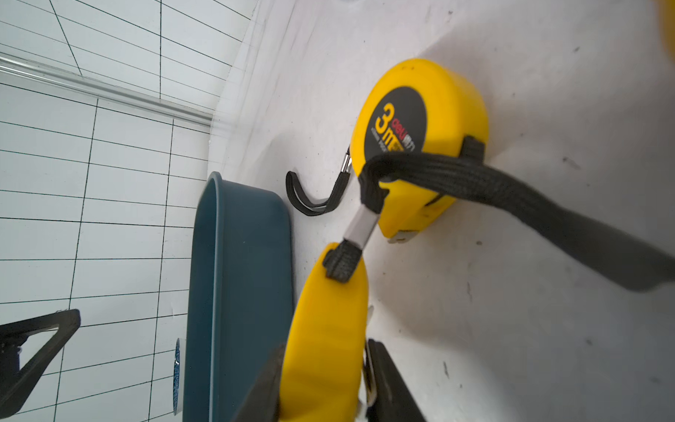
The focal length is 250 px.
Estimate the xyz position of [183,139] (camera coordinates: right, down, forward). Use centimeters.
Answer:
(-47.1, -20.2, 74.2)

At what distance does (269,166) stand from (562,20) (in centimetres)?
25.7

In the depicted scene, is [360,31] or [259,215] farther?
[259,215]

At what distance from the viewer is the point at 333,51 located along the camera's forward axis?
7.58 inches

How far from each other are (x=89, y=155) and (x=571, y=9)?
88.6 centimetres

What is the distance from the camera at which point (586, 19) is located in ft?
0.252

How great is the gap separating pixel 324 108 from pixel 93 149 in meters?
0.752

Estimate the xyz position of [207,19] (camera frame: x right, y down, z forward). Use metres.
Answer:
(-0.243, -0.332, 0.457)

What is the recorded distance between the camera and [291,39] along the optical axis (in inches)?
10.53

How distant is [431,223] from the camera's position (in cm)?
11.3

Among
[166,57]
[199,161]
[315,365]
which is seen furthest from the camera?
[199,161]

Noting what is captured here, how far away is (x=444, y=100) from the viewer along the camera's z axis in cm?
8.4

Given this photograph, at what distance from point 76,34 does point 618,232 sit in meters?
0.810

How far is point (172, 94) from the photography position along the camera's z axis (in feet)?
2.202

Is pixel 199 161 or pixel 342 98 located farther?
pixel 199 161

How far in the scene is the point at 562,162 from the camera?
78mm

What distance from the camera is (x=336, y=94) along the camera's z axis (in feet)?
0.603
